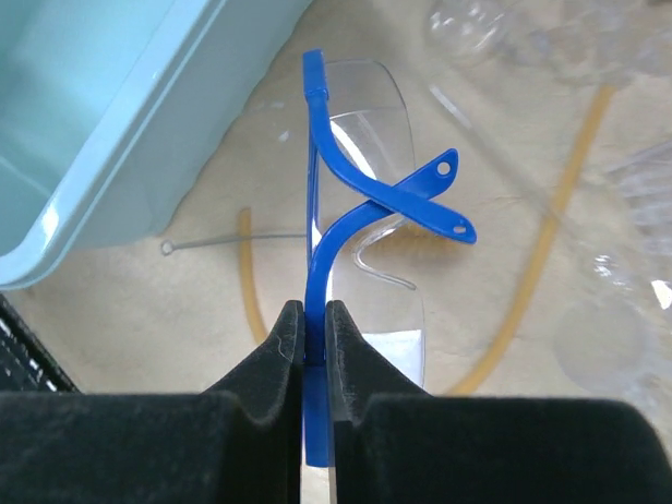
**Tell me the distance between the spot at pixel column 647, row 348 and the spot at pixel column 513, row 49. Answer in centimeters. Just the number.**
20.6

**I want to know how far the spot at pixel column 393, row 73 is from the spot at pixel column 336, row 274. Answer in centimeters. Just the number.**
13.7

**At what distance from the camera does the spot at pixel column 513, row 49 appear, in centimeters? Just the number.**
30.7

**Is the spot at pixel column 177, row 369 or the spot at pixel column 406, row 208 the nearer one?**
spot at pixel column 406, row 208

